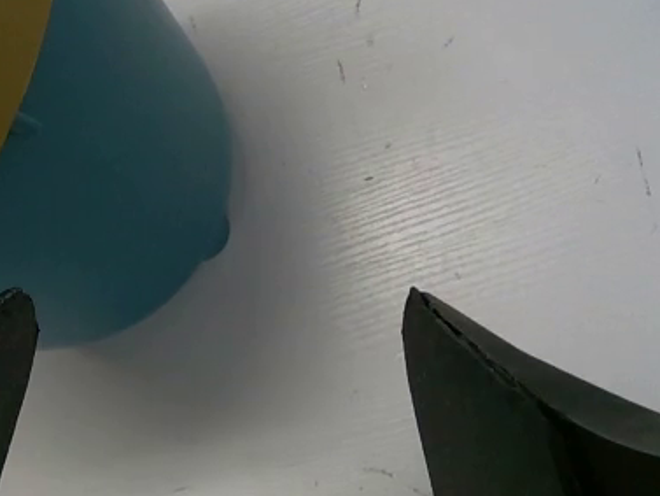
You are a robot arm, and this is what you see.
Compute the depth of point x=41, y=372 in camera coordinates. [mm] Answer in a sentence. Measured from the camera, point x=41, y=372 is 416 mm away.
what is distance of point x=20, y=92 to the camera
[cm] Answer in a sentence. From the lens, point x=20, y=92 is about 14.8 cm away.
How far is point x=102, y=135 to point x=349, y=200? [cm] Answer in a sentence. The vector from point x=102, y=135 to point x=349, y=200 has a length of 19.9 cm.
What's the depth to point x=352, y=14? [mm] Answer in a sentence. The depth of point x=352, y=14 is 415 mm.
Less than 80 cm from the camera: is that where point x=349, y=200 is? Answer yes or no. Yes.
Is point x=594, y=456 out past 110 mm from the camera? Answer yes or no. No.
